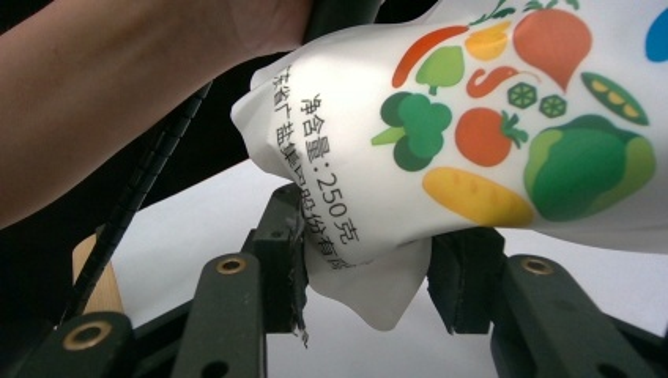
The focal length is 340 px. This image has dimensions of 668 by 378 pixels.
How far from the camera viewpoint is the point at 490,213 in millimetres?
71

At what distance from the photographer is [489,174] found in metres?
0.07

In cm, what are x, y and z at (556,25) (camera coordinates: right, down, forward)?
(4.1, -3.0, 6.2)

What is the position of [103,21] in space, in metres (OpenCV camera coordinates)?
(-0.092, -0.067, 0.135)

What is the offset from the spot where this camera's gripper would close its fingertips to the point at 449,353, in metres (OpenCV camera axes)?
(0.049, 0.075, 0.056)

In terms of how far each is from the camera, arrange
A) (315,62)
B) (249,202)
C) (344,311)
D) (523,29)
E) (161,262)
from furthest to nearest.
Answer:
(249,202), (161,262), (344,311), (315,62), (523,29)

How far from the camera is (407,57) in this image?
3.03 inches

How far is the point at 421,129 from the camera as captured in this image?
0.07 metres

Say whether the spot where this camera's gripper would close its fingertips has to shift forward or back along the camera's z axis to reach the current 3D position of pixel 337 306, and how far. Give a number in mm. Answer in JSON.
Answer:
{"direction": "forward", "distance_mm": 97}

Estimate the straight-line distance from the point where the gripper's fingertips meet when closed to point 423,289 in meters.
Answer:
0.12

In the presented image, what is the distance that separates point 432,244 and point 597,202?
1.49 inches

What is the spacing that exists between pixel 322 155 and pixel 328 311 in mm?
151

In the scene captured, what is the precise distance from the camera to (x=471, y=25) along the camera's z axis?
74 mm

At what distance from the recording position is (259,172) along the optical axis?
41.1 cm

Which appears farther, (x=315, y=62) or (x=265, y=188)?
(x=265, y=188)

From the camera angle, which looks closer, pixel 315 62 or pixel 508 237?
pixel 315 62

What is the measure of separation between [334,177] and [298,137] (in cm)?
1.3

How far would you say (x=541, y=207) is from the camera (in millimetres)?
72

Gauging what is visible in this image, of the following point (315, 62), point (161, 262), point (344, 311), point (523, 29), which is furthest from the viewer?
point (161, 262)

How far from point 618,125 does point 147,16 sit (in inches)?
6.24

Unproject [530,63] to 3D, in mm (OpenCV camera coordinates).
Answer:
(37, -24, 64)

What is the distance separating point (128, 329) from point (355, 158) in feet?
0.18

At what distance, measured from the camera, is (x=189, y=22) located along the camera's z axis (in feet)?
0.47

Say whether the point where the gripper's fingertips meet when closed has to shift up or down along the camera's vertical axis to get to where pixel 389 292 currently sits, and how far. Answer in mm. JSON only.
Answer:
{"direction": "down", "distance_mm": 23}

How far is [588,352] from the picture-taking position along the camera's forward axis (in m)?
0.05

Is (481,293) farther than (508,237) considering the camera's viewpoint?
No
